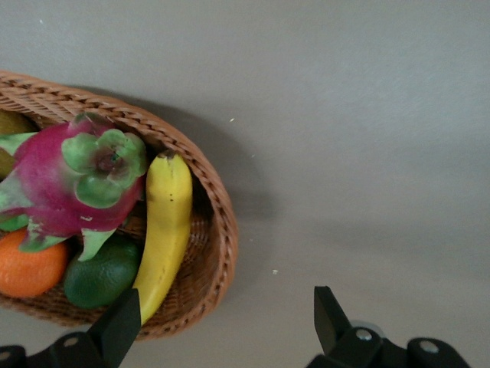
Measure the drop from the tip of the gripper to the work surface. approx. 15.5 centimetres
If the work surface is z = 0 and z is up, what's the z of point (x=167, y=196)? approx. 8.2 centimetres
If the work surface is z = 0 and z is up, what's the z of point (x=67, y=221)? approx. 11.1 centimetres
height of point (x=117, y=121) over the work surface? approx. 7.1 centimetres
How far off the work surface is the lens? approx. 29.6 centimetres
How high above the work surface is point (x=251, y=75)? approx. 0.0 centimetres
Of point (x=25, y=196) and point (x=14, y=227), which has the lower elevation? point (x=14, y=227)
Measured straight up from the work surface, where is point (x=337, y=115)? approx. 0.0 centimetres
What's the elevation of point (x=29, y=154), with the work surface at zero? approx. 11.2 centimetres
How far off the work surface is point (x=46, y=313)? approx. 5.6 centimetres
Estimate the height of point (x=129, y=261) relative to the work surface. approx. 6.1 centimetres
